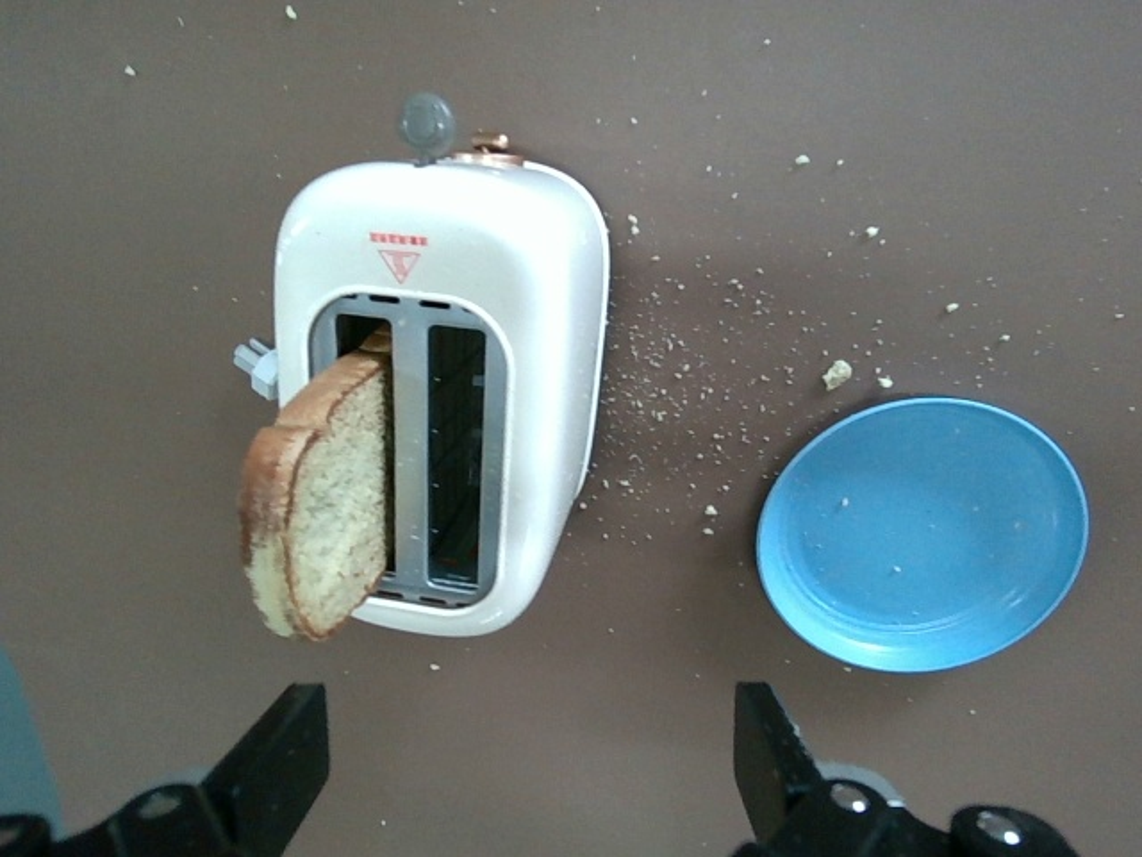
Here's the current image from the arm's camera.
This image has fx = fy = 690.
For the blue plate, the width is 19.5 cm.
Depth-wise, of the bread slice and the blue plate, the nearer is the bread slice.
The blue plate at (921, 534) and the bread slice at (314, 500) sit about 38.1 cm from each other.
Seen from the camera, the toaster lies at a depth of 27.1 cm.
